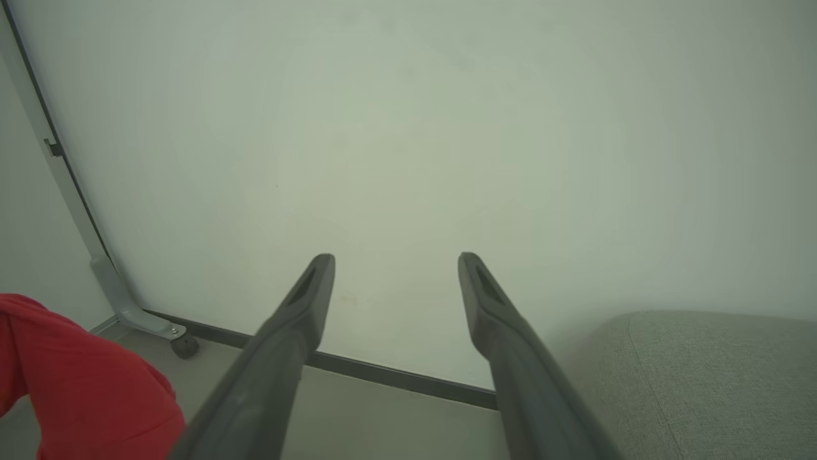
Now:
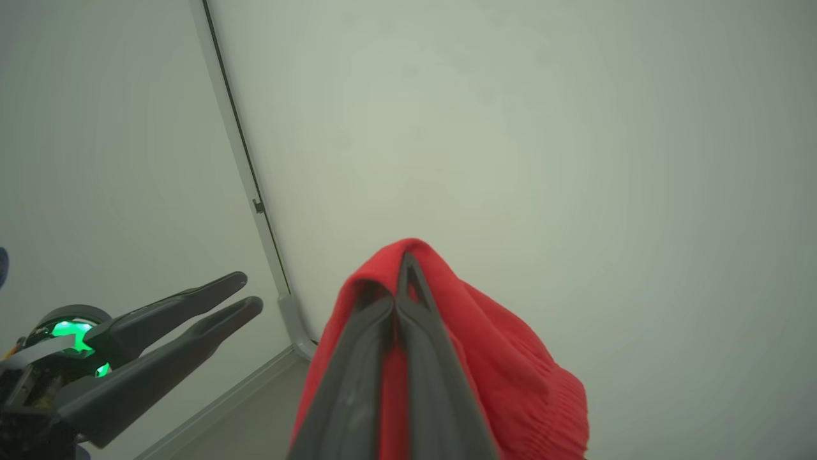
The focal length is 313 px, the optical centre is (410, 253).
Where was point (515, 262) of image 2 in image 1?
[338, 200]
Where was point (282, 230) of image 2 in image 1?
[90, 180]
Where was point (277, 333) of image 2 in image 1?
[96, 301]
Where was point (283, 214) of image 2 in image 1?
[89, 159]
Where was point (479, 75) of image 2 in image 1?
out of view
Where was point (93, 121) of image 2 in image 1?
out of view
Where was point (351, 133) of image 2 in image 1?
[161, 60]
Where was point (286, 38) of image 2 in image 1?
out of view
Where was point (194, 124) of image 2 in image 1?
out of view
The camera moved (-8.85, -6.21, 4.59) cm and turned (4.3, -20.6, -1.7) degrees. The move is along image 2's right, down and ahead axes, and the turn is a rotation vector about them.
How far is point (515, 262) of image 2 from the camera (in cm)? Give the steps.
Same point in image 1: (338, 200)
Lens distortion: small
Without the rotation = (338, 200) rotated by (-4.3, 20.6, 1.7) degrees = (453, 224)
Shift in x = 453 - 515 = -62 px
Pixels from centre = 453 - 410 = 43 px
Depth = (focal length * move right - pixels from centre * move ahead) / shift = (313 * (-8.85) - 43 * 4.59) / (-62) = (-2770.05 - 197.37) / (-62) = -2967.42 / (-62) = 47.9 cm
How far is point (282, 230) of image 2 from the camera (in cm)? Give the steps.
Same point in image 1: (90, 180)
Lens distortion: too large to triangulate
Depth by eye: about 86.2 cm
